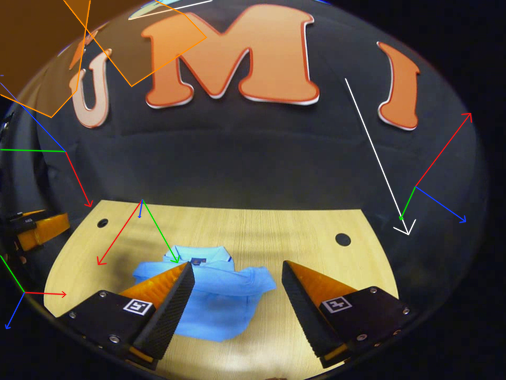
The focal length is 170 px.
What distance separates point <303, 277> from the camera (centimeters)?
11.1 cm.
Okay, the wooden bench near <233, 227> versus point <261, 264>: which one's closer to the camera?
Point <261, 264>.
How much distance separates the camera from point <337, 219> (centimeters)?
50.3 cm.
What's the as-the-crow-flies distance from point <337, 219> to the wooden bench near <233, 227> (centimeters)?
33.9 cm.
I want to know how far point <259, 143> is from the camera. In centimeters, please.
36.4 cm.
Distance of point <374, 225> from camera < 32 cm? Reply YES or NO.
NO.
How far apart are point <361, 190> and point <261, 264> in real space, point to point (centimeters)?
38.5 cm.
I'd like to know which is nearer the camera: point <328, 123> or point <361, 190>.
Point <328, 123>.
